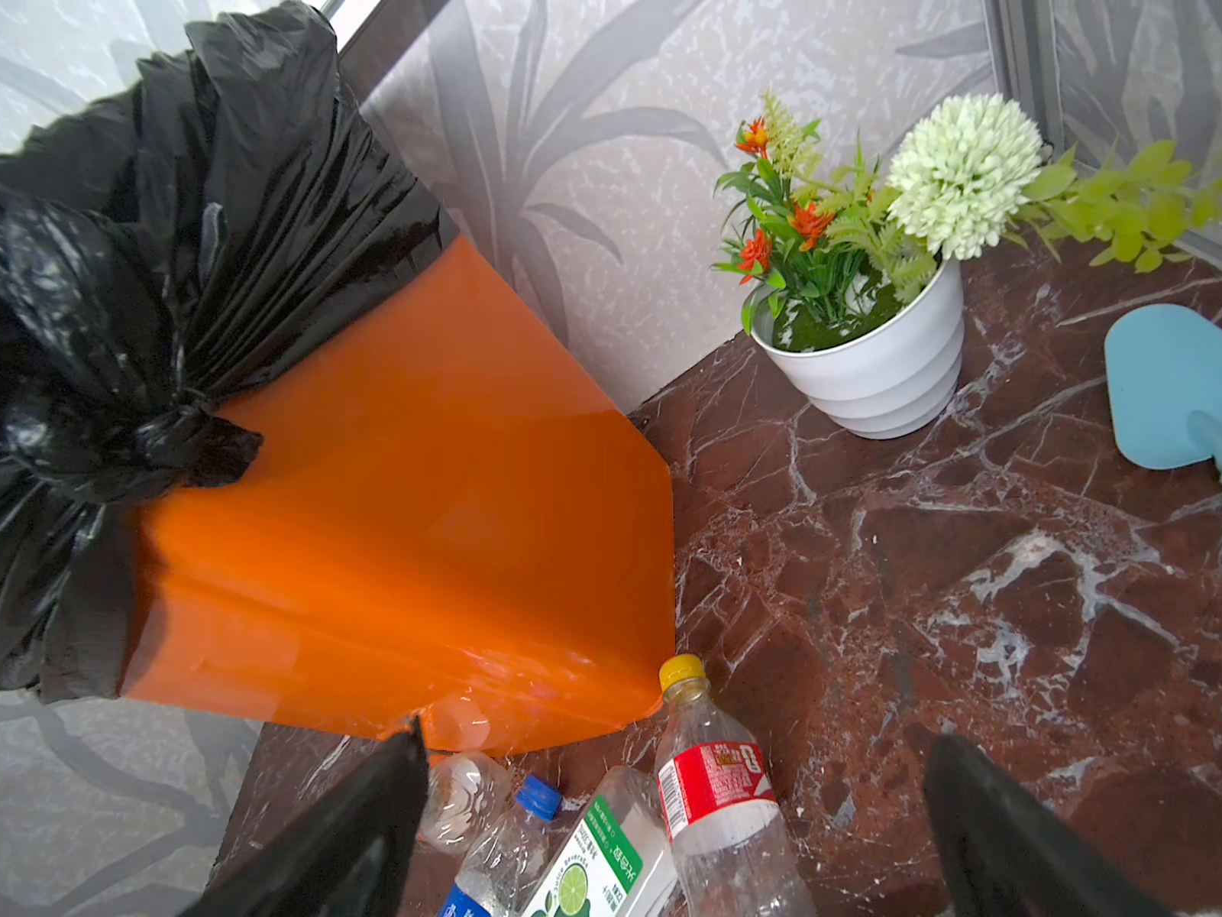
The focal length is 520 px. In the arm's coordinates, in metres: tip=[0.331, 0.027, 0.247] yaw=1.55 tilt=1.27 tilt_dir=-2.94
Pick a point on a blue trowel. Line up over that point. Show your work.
Blue trowel: at (1208, 380)
Going straight down, the gripper lands at: (959, 872)
Gap right in the image ~ 0.194 m
Gap up in the image ~ 0.184 m
Image right, in the arm's axes = (cos(yaw), sin(yaw)) = (cos(1.55), sin(1.55)) = (0.021, 1.000)
Image up, in the arm's axes = (-sin(yaw), cos(yaw)) = (-1.000, 0.021)
Move = gap right * image right + gap up * image up = 0.194 * (0.021, 1.000) + 0.184 * (-1.000, 0.021) = (-0.180, 0.198) m
New position = tip + move = (0.331, 0.027) + (-0.180, 0.198) = (0.151, 0.225) m
Length of the move = sqrt((-0.180)**2 + 0.198**2) = 0.268 m
Lined up already (within 0.02 m)? 0.268 >= 0.02, so no
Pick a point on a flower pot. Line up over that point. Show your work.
Flower pot: at (868, 372)
Going straight down, the gripper lands at: (959, 872)
Gap right in the image ~ 0.047 m (measured parallel to the ground, though from here the point appears left of the landing spot)
Gap up in the image ~ 0.214 m
Image right, in the arm's axes = (cos(yaw), sin(yaw)) = (cos(1.55), sin(1.55)) = (0.021, 1.000)
Image up, in the arm's axes = (-sin(yaw), cos(yaw)) = (-1.000, 0.021)
Move = gap right * image right + gap up * image up = 0.047 * (0.021, 1.000) + 0.214 * (-1.000, 0.021) = (-0.213, 0.051) m
New position = tip + move = (0.331, 0.027) + (-0.213, 0.051) = (0.118, 0.078) m
Length of the move = sqrt((-0.213)**2 + 0.051**2) = 0.219 m
Lined up already (within 0.02 m)? 0.219 >= 0.02, so no
